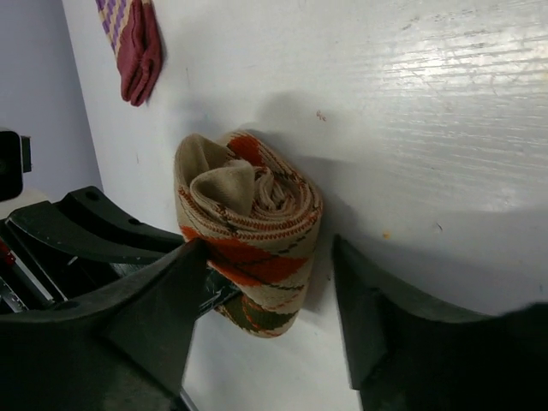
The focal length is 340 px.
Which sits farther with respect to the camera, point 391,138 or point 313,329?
point 313,329

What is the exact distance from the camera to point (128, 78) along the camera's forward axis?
0.877 feet

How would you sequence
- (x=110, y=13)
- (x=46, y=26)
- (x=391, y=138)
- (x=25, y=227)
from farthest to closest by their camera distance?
(x=46, y=26), (x=110, y=13), (x=25, y=227), (x=391, y=138)

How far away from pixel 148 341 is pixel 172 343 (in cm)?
1.9

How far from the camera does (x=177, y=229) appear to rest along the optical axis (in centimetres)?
31.4

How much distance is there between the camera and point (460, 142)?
101 mm

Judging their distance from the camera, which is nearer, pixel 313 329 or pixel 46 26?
pixel 313 329

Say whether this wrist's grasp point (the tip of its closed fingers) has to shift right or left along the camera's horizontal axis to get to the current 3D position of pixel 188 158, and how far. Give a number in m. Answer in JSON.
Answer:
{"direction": "left", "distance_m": 0.034}

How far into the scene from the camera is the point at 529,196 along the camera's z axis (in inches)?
3.55

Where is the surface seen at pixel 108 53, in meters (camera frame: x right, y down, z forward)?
(-0.182, -0.158, 0.351)

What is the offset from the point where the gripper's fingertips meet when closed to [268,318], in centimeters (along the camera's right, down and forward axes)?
(0.0, 3.4, 0.5)

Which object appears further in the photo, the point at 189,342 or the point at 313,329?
the point at 313,329

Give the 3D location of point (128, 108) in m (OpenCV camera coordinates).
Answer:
(-0.157, -0.098, 0.344)

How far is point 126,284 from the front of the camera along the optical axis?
0.300 feet

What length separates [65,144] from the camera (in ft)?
1.77

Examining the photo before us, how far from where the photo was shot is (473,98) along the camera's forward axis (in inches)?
3.73

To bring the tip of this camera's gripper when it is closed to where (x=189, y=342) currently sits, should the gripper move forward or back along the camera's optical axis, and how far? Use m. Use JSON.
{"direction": "back", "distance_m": 0.029}

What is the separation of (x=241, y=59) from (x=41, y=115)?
48.7cm

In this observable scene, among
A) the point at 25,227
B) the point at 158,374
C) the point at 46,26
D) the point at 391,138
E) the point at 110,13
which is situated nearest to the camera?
the point at 158,374

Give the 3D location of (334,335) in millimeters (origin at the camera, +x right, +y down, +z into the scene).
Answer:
(27, 67, 170)

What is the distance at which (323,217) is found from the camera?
0.16 m

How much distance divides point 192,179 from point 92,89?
1.321 feet

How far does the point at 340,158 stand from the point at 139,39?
18.9 centimetres

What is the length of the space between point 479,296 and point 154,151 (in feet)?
0.93

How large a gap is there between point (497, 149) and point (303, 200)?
7.3 cm

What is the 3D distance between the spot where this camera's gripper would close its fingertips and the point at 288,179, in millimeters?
32

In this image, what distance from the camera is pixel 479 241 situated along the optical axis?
0.10 m
